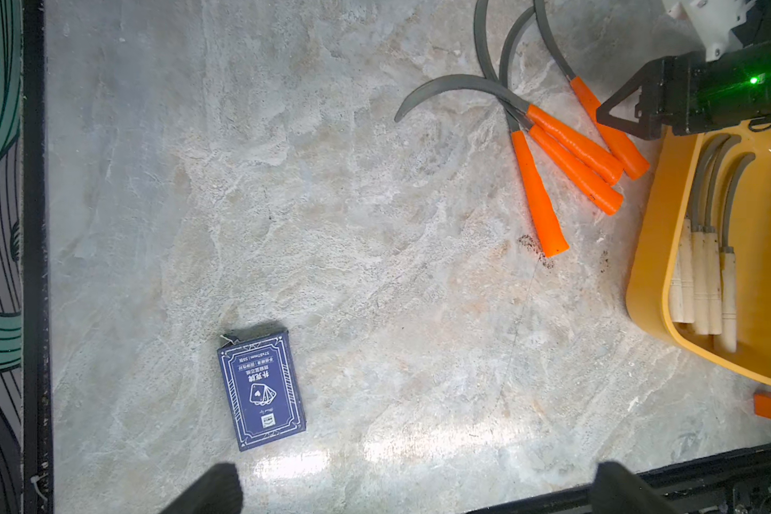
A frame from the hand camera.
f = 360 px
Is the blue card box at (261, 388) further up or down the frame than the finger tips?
Up.
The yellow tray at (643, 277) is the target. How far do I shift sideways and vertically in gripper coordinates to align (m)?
Right 0.28 m / down 0.12 m.
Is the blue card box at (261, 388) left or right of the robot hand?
Left.
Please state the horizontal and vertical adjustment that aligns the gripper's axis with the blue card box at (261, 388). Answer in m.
Left 0.14 m / down 0.15 m.
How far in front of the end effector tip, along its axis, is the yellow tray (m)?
0.32 m.
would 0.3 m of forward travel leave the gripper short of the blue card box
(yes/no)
No.
